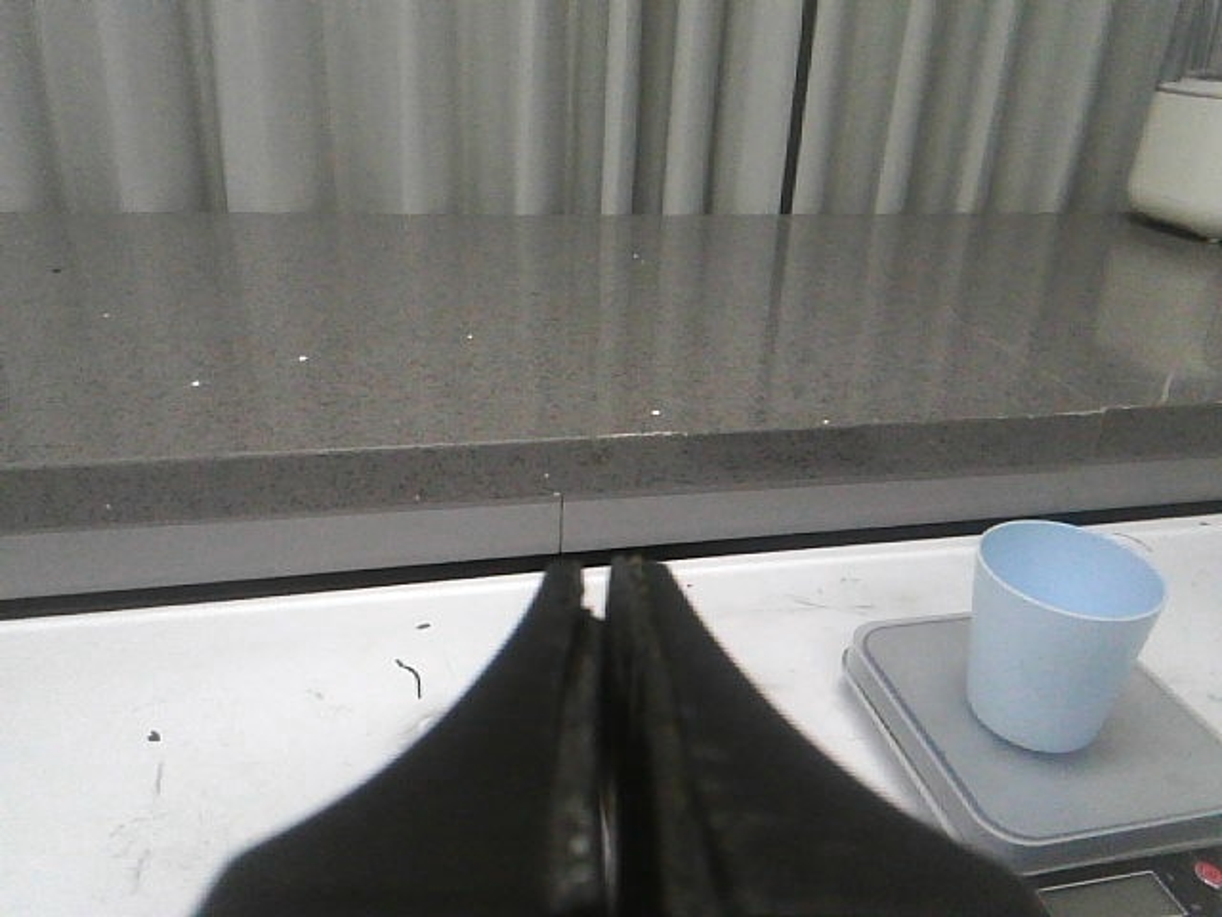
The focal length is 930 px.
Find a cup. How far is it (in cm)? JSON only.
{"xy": [1058, 616], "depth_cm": 38.1}
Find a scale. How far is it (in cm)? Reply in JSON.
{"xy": [1110, 822], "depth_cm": 39.0}
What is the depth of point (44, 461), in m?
0.516
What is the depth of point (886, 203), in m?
1.231
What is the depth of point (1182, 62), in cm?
123.9
